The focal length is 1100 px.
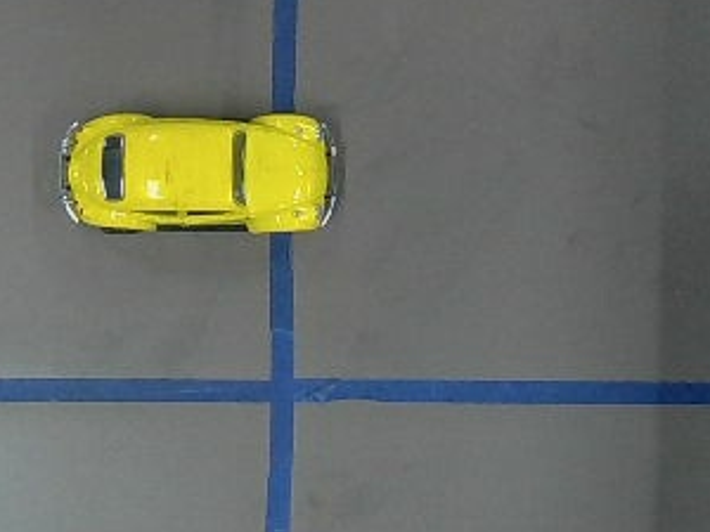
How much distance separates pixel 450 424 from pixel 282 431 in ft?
0.239

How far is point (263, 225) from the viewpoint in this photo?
1.493ft

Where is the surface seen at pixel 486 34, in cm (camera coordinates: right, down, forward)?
(5.4, -9.7, 48.6)

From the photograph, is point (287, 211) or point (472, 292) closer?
point (287, 211)

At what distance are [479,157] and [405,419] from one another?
11.6 centimetres

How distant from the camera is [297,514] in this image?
0.471 meters

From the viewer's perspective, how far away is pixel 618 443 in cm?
49.1

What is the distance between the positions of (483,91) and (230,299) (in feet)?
0.454

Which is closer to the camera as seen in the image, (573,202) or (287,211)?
(287,211)

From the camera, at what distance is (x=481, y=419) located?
1.583 ft

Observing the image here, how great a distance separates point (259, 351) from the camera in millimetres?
470

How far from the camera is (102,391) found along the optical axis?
46.0 cm

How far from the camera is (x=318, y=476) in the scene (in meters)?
0.472

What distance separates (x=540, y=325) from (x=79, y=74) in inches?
8.79

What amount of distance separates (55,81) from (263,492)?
0.196 meters

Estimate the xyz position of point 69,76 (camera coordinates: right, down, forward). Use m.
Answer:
(-0.119, -0.080, 0.462)

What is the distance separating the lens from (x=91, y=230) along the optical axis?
1.514ft

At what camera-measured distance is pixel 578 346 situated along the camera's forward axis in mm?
489

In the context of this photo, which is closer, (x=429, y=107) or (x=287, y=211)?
(x=287, y=211)

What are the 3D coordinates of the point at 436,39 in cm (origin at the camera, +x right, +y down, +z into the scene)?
(3.3, -9.5, 48.3)
